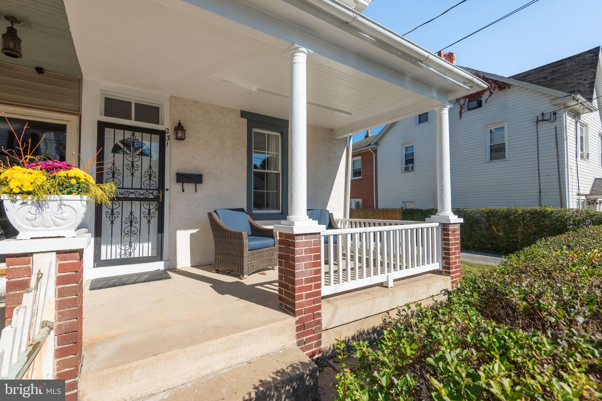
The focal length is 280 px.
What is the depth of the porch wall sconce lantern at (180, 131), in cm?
414.1
